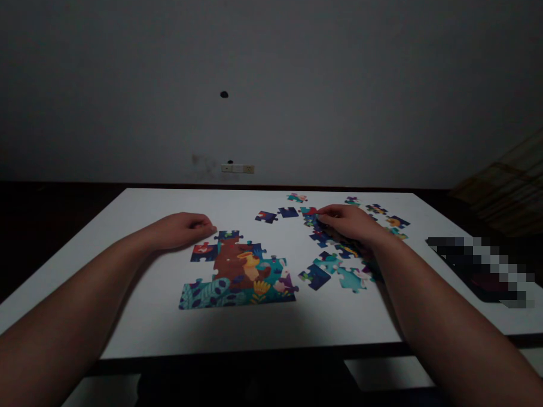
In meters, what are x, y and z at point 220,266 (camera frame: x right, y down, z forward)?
(-0.093, 0.152, 0.334)

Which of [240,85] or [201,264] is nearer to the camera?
[201,264]

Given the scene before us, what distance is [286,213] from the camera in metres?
0.478

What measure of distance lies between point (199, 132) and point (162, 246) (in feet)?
3.728

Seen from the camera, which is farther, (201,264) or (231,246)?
(231,246)

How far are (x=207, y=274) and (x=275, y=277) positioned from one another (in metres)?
0.119

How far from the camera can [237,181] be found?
1574 mm

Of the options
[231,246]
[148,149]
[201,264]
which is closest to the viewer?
[201,264]

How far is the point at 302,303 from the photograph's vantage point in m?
0.292

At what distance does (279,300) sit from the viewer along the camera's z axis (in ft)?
0.961

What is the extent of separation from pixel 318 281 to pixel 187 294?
0.219 m

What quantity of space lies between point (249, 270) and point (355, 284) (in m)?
0.190

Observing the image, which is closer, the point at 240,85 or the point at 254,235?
the point at 254,235

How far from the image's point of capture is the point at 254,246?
0.379m

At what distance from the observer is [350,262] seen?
1.211ft

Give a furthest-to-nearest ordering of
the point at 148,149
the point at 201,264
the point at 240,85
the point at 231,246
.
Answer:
the point at 148,149 > the point at 240,85 > the point at 231,246 > the point at 201,264

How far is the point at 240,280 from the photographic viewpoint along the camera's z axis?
31.3 cm

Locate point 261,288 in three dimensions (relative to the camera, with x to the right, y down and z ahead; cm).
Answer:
(-1.8, 18.7, 30.5)

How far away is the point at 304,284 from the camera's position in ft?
1.047

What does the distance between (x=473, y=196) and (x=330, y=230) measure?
2.087 meters

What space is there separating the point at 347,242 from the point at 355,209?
10.2cm

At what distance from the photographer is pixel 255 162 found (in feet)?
4.523

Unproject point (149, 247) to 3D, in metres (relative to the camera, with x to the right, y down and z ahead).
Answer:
(-0.202, 0.096, 0.295)
